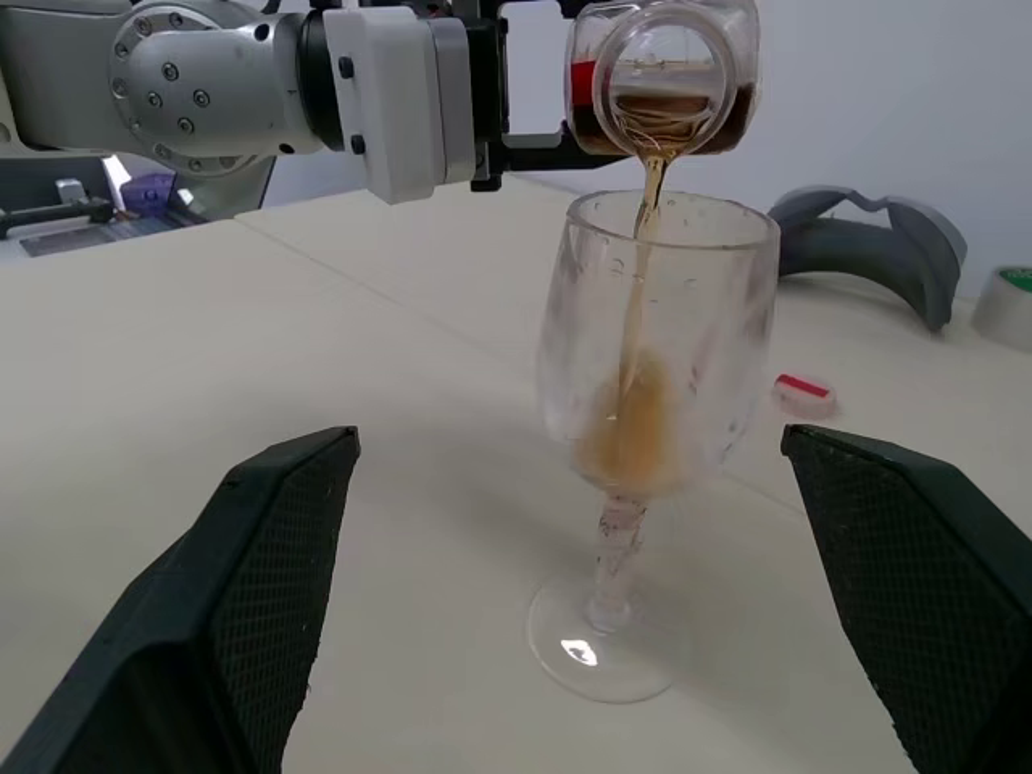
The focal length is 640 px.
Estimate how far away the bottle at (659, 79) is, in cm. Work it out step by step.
True span ≈ 4.8 cm
Opposite edges: (566, 79), (757, 79)
Span in pixels = 757 - 566 = 191 px
Distance = focal length * true span / span in pixels = 640 * 4.8 / 191 = 16.1 cm
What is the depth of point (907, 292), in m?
0.541
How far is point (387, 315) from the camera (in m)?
0.510
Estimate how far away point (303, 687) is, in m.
0.077
